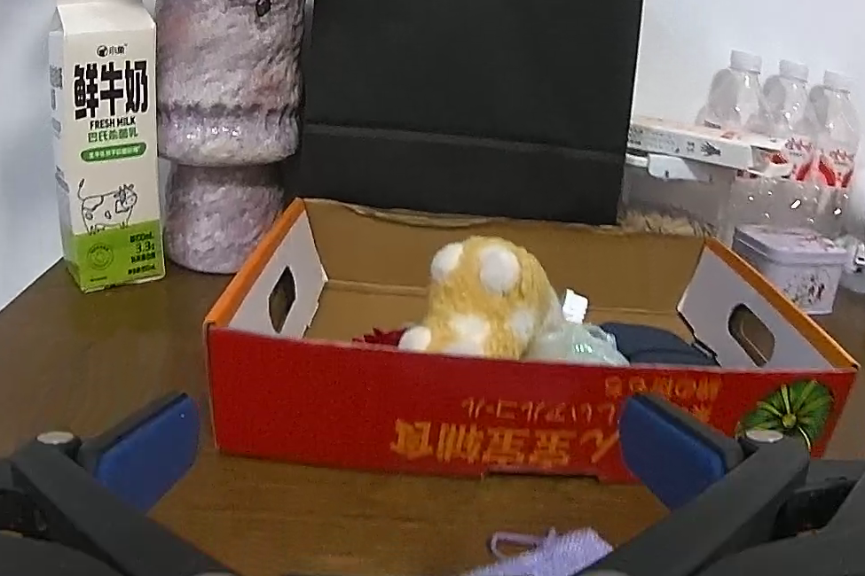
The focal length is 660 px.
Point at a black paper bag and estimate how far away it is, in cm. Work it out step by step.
Pixel: (470, 51)
Opposite edges: (308, 33), (635, 68)
Size in the image = sqrt((635 - 308)^2 + (68 - 33)^2) = 329 px
True size: about 25.1 cm
Depth = focal length * true size / size in the image = 660 * 25.1 / 329 = 50.4 cm
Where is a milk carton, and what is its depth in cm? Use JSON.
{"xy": [109, 137], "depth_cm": 44.6}
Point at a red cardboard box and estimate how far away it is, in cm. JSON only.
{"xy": [527, 423], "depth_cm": 28.9}
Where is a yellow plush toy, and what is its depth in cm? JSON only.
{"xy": [488, 301], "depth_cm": 32.0}
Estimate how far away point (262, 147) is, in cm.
49.2
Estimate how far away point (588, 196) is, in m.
0.51
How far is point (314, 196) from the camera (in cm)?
50.9
